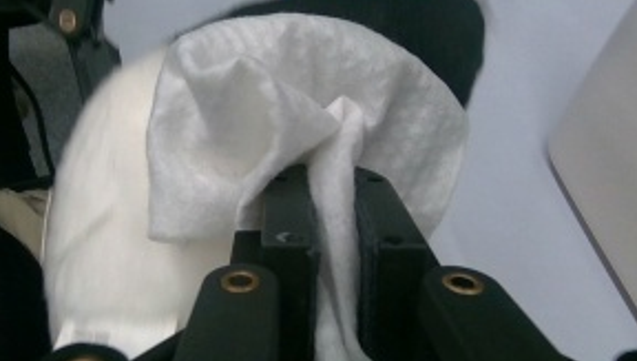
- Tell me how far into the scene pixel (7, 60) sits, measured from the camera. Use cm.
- 47.8 cm
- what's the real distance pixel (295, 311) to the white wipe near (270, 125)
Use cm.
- 3.5 cm
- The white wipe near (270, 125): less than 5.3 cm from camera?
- No
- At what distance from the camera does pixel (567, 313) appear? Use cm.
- 30.9 cm
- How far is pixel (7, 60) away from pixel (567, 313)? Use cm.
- 55.1 cm
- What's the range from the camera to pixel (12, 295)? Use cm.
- 34.6 cm
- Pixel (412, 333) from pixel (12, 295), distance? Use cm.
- 37.1 cm
